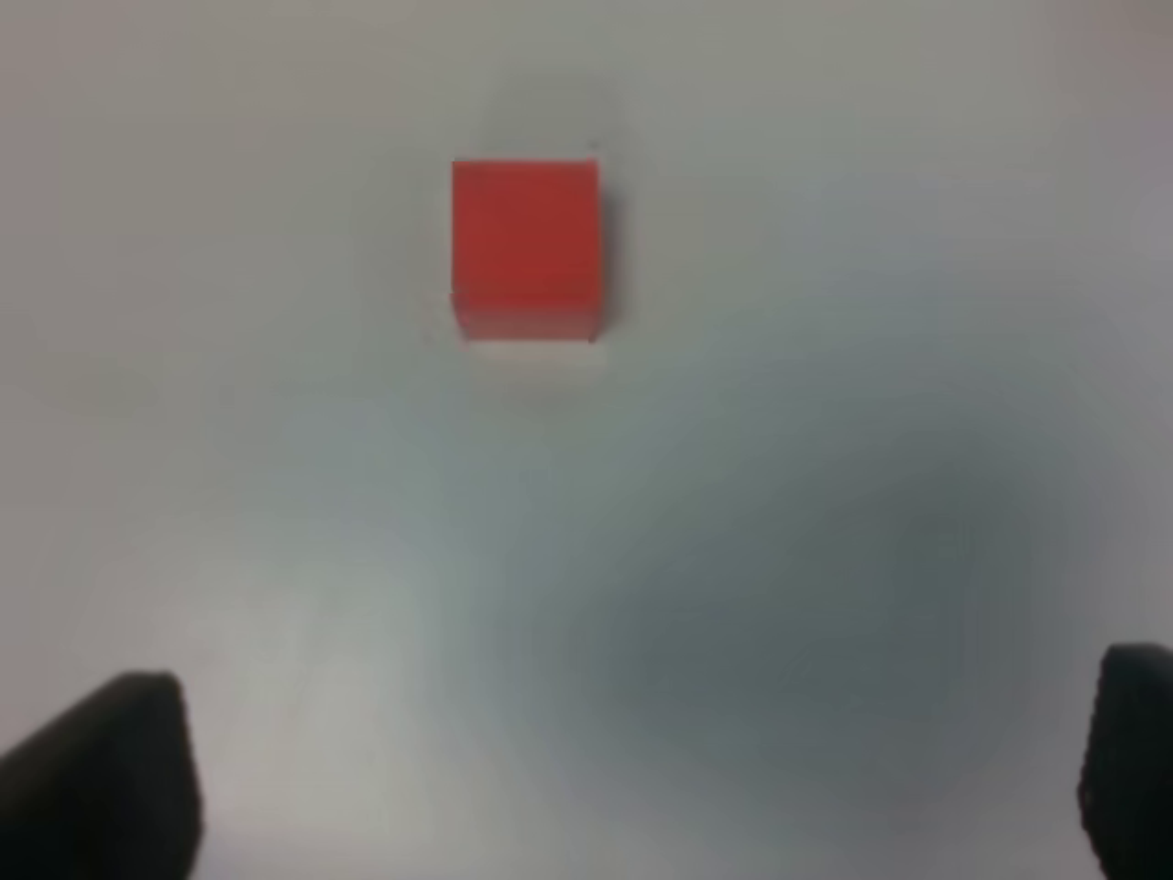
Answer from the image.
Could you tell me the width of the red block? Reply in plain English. The true width of the red block is 3.7 cm.
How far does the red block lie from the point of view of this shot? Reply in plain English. Relative to the camera, the red block sits at a depth of 27.0 cm.
